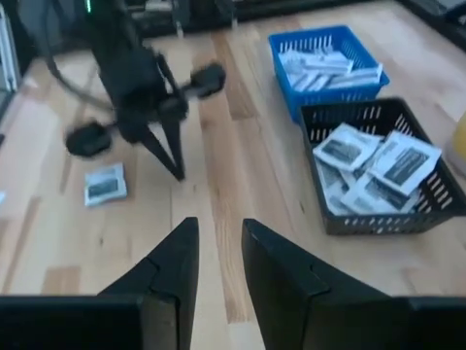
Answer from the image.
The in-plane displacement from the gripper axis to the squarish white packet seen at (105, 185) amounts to 116 mm to the left and 86 mm down.
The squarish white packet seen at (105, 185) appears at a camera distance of 380 mm.
